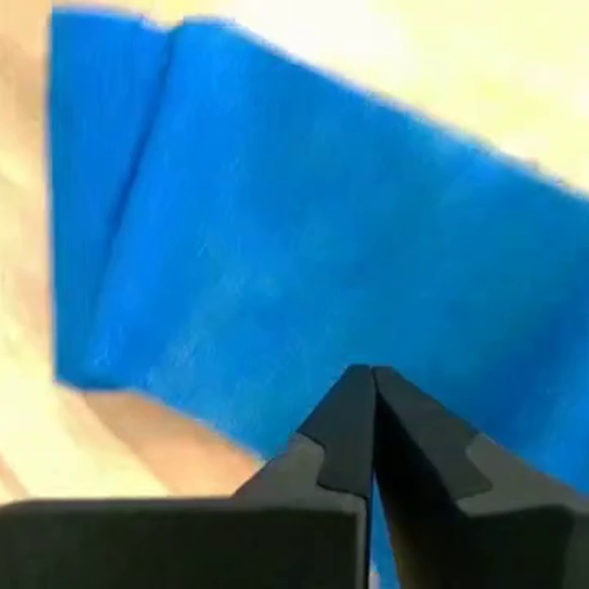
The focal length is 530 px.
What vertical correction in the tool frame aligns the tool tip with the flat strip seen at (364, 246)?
up 21 millimeters
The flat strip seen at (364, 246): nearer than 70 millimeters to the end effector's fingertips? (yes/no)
yes
